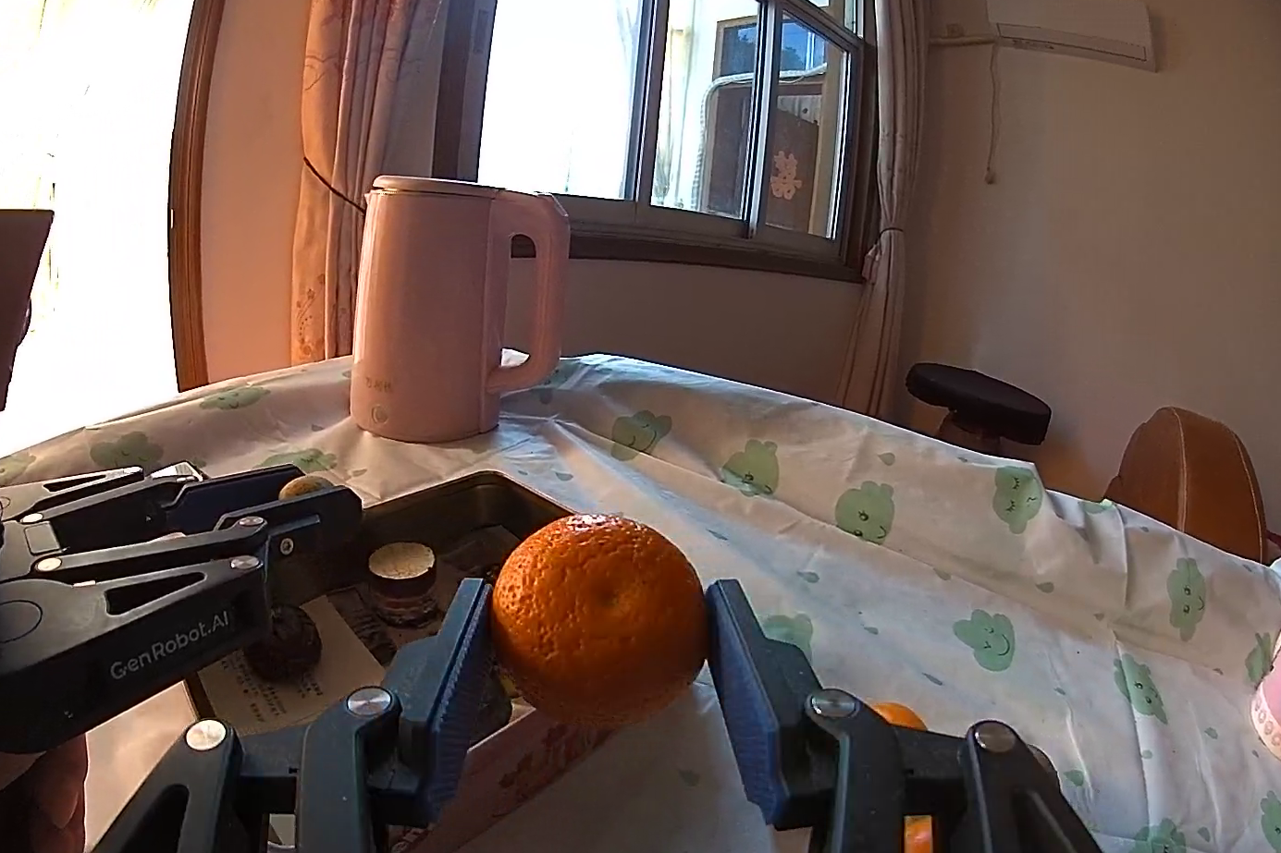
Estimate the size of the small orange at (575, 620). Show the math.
Real size ≈ 4.1 cm
Opposite edges: (492, 620), (706, 620)
Size in pixels = 706 − 492 = 214 px
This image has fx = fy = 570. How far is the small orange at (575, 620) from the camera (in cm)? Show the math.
Distance from the camera = focal length × real size ÷ size in pixels = 570 × 4.1 ÷ 214 = 10.9 cm
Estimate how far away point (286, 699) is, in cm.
19.7
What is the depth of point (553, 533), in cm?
11.7
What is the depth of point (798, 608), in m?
0.282
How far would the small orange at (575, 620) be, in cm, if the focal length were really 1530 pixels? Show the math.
Distance from the camera = focal length × real size ÷ size in pixels = 1530 × 4.1 ÷ 214 = 29.3 cm
